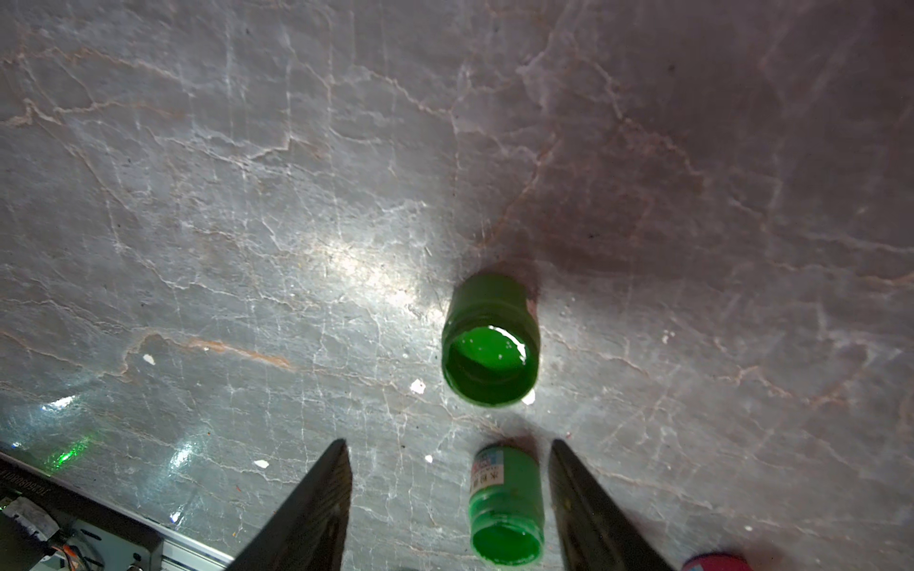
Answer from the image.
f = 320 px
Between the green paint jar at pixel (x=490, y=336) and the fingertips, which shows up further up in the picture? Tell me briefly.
The green paint jar at pixel (x=490, y=336) is further up in the picture.
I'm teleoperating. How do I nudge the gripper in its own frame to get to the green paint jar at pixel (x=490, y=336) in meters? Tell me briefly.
Looks like 0.011 m right, 0.028 m up and 0.020 m forward.
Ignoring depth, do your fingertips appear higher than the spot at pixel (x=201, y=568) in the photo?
Yes.
